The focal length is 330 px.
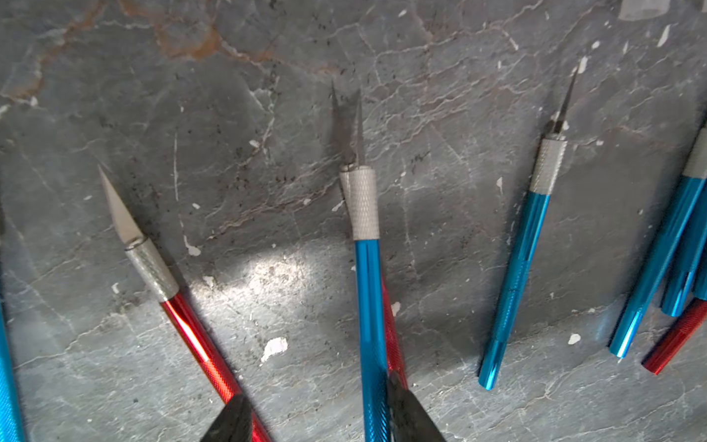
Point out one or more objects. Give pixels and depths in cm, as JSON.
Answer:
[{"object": "bare blue carving knife", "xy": [368, 330], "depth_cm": 10.3}]

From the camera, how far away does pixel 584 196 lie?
154mm

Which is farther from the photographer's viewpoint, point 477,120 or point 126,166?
point 477,120

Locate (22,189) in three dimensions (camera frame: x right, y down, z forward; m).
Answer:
(-0.096, -0.009, 0.087)

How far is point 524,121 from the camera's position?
132mm

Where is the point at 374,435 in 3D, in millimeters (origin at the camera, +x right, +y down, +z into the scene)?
(6, 60, 99)

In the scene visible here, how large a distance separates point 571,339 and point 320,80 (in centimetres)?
17.9

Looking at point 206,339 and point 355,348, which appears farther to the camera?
point 355,348

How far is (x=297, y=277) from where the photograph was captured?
4.87 inches

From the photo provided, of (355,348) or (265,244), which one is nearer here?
(265,244)

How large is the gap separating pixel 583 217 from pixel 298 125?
0.13m

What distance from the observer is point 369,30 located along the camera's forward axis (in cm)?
10.4

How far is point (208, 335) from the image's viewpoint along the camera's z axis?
0.12 m

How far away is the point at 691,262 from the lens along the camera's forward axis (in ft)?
0.60

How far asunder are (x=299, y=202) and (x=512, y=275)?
0.10 m

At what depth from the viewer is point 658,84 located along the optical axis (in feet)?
0.48

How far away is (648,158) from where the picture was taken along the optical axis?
15.8 centimetres

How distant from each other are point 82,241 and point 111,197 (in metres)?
0.02
